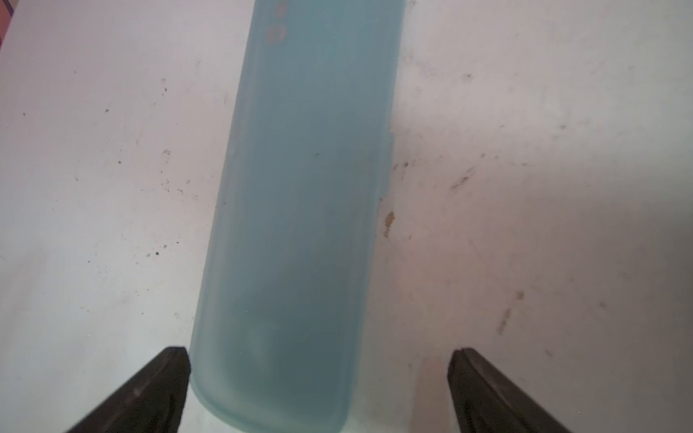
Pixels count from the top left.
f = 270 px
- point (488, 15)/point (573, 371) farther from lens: point (488, 15)
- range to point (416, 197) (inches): 5
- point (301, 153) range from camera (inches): 5
